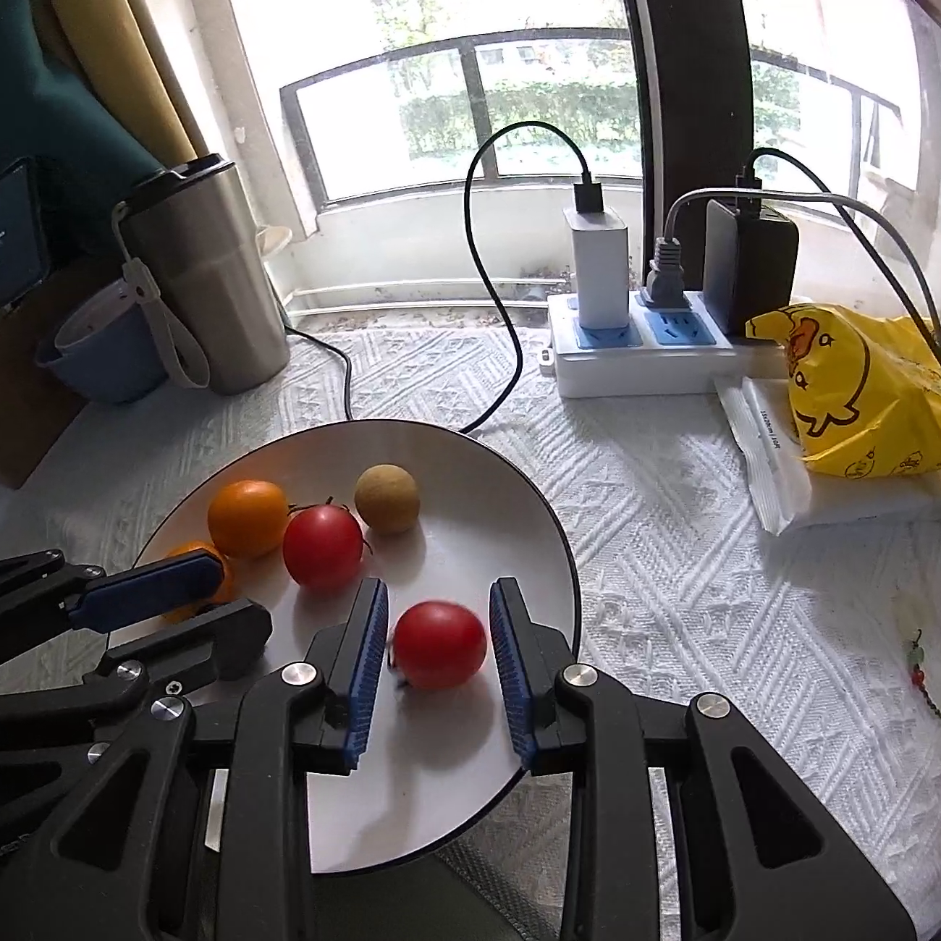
Q1. To end up at the tan fruit at (385, 491), does the red tomato at (441, 641) have to move farther from the camera or closer to it?
A1. farther

Q2. Is the measured width of the tan fruit at (385, 491) below 0.06 m?
A2. yes

Q3. Regarding the picture, is the tan fruit at (385, 491) down or up from the red tomato at (441, 641)?
A3. up

Q4. Tell me whether the tan fruit at (385, 491) needs to go down or up in the image to reach the white plate at (437, 766).
A4. down

Q5. Would getting the tan fruit at (385, 491) to the white plate at (437, 766) involve moving it closer to the camera or farther from the camera?
A5. closer

